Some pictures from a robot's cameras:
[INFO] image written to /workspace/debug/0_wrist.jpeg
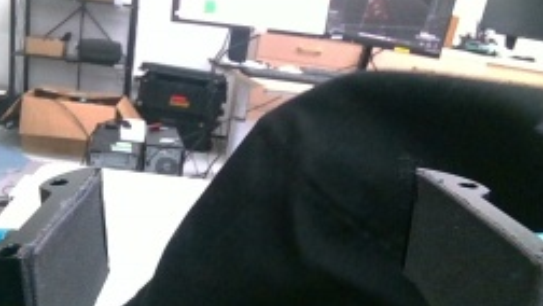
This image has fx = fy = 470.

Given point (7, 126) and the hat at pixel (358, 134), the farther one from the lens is point (7, 126).
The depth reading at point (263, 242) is 15.0 cm.
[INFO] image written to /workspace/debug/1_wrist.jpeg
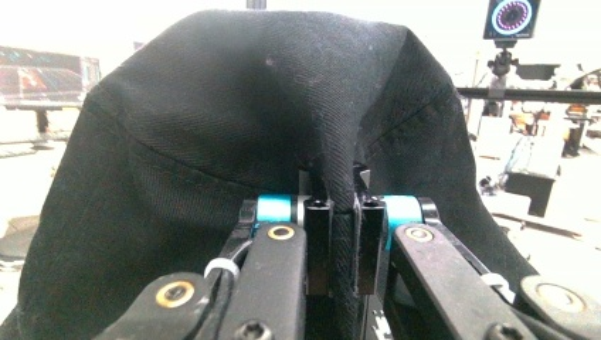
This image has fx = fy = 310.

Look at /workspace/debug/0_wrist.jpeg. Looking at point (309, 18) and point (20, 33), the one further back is point (20, 33).
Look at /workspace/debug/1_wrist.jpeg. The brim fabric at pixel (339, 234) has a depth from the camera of 8.6 cm.
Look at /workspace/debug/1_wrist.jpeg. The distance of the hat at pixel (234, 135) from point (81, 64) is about 207.6 cm.
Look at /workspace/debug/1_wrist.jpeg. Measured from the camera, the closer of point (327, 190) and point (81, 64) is point (327, 190).
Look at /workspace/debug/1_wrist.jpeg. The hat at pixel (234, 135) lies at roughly 11.6 cm from the camera.
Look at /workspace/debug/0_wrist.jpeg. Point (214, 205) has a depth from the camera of 16.0 cm.
